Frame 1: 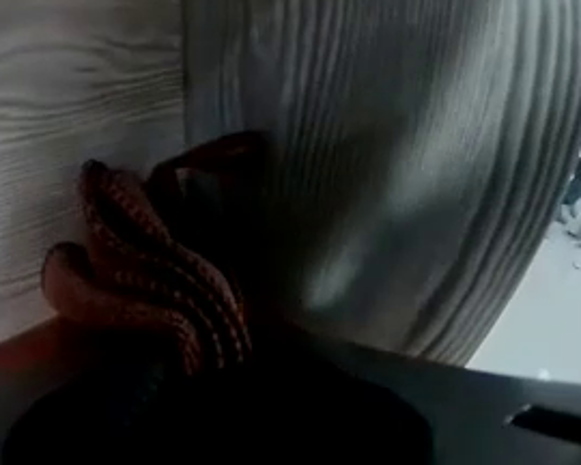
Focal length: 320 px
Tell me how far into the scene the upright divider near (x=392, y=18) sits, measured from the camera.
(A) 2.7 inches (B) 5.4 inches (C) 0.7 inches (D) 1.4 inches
(A)
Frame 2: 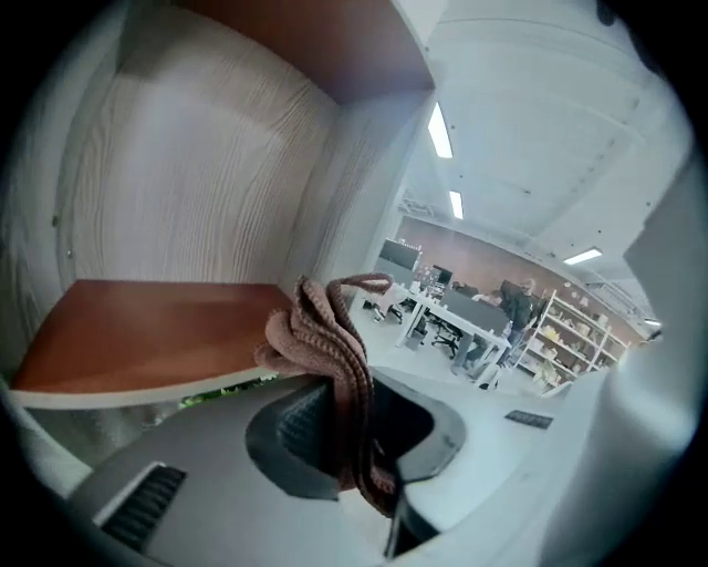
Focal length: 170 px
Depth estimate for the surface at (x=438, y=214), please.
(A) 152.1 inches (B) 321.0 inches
(A)
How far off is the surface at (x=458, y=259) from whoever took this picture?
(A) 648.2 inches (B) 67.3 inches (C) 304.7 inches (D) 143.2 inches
(D)
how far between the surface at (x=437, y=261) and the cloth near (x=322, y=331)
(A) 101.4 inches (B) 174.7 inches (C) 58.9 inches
(B)
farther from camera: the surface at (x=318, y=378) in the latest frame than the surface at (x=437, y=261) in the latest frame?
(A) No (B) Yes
(A)
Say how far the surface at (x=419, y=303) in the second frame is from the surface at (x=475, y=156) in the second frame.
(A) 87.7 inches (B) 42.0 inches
(A)
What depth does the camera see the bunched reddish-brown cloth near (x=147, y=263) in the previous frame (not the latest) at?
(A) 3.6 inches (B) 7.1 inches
(A)
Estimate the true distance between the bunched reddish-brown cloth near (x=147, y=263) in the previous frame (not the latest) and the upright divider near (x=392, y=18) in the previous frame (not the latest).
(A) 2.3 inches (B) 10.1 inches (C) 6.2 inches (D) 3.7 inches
(D)
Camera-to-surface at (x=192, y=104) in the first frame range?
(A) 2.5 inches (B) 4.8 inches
(B)
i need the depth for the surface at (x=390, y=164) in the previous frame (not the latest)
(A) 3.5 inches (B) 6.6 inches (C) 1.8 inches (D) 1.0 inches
(A)
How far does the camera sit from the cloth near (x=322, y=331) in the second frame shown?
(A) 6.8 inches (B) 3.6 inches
(B)
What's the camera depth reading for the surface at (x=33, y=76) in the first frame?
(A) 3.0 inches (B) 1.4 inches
(A)
